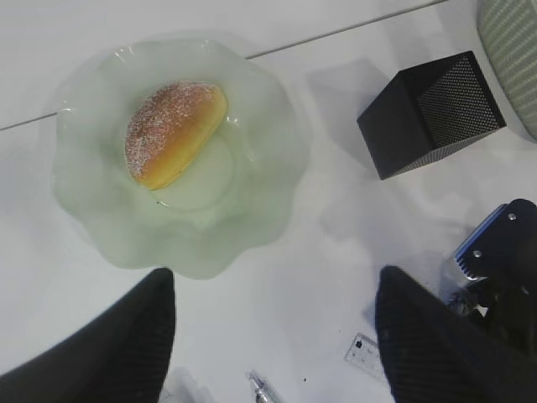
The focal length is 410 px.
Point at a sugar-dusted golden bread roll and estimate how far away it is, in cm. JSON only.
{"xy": [176, 121], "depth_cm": 35.4}
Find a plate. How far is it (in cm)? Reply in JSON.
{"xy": [228, 206], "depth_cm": 40.8}
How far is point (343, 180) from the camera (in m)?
0.431
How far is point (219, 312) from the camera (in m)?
0.389
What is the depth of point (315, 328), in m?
0.396
